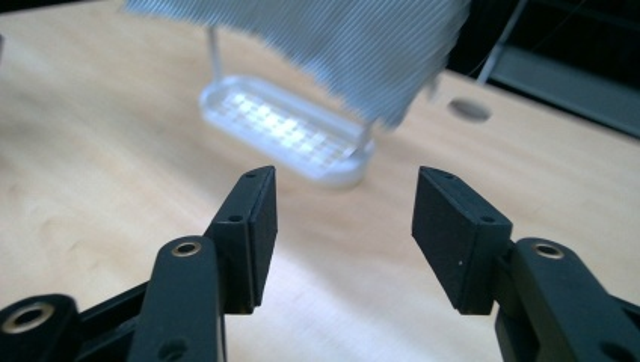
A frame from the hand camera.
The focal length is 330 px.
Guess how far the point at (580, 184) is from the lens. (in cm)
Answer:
That's 31.1 centimetres.
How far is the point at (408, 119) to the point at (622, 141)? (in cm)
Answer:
Roughly 26.3 centimetres in a straight line.
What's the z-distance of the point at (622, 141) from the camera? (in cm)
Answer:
It's 38.4 centimetres away.
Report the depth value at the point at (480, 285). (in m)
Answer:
0.076 metres, roughly.
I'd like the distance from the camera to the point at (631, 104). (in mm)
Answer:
About 1245 millimetres.
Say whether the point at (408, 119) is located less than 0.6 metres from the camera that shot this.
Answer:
yes
